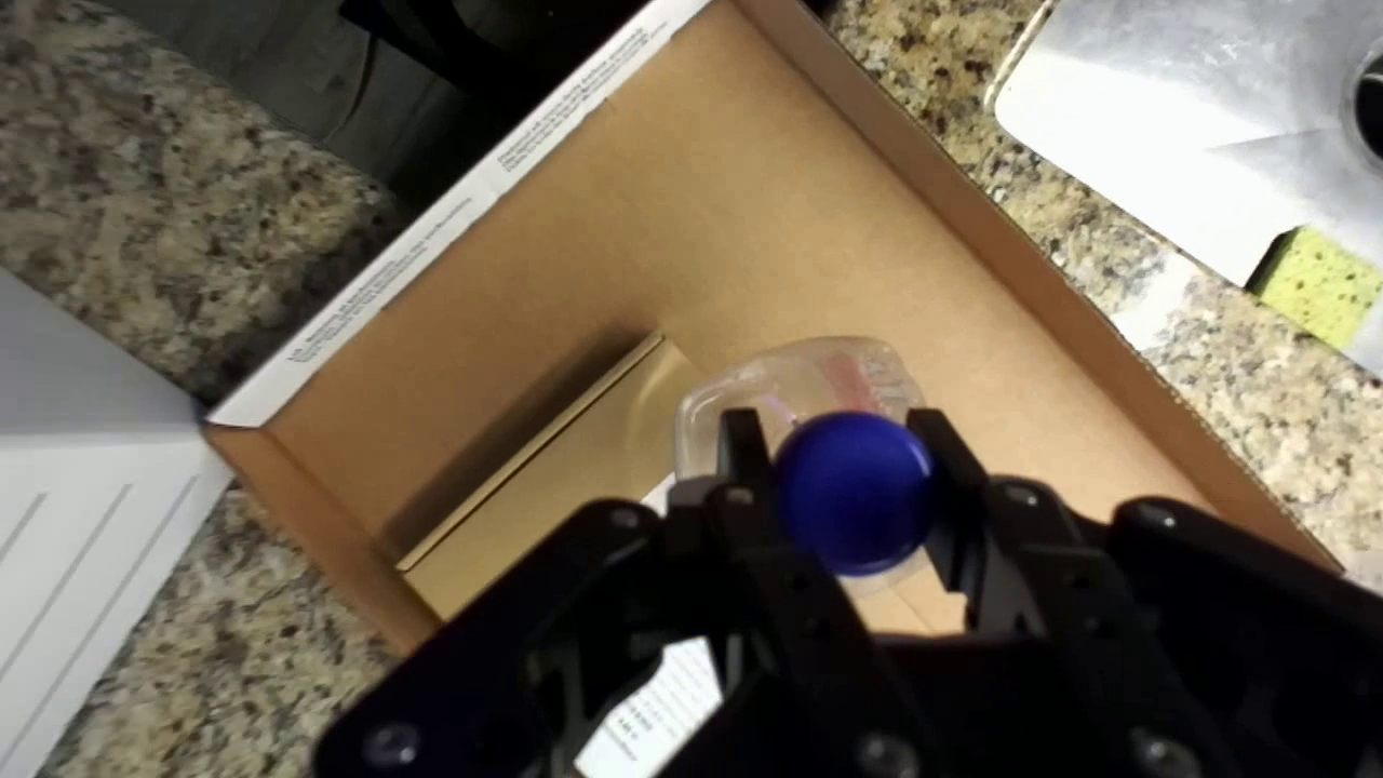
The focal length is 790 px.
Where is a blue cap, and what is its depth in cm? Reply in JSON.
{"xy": [851, 468], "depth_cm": 14.5}
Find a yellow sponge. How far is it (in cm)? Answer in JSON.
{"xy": [1313, 279], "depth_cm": 53.6}
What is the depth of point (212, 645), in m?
0.384
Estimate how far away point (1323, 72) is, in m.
0.561
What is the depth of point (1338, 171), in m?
0.560
